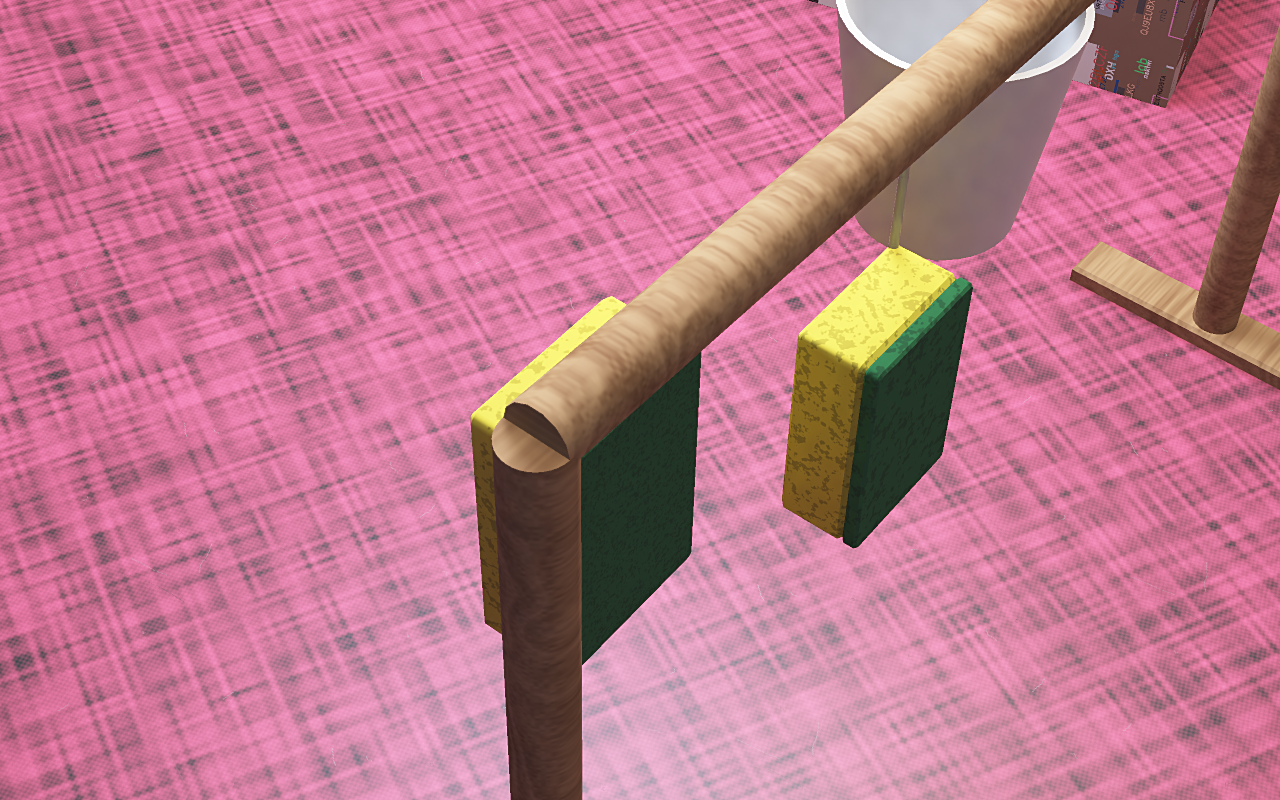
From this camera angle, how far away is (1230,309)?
1.101 meters

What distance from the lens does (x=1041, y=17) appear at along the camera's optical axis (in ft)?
2.229

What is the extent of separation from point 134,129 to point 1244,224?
0.634 metres

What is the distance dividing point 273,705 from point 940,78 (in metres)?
0.470

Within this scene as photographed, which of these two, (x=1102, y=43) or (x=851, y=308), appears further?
(x=1102, y=43)

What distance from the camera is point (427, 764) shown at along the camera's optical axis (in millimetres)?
938

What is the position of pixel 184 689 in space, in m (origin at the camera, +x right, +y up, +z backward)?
(-0.210, -0.134, -0.963)

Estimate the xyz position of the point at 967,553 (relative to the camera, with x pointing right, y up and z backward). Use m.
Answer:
(0.161, -0.076, -1.025)

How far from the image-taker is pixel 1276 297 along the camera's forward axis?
115.2 centimetres

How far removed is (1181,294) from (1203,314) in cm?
2.8

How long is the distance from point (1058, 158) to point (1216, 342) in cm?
17.2

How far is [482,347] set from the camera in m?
1.115

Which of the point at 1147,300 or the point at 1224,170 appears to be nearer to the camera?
the point at 1147,300

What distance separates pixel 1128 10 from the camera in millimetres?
1226

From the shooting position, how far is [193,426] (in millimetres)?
1073

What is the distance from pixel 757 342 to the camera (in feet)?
3.678

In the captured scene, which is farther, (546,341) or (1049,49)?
(546,341)
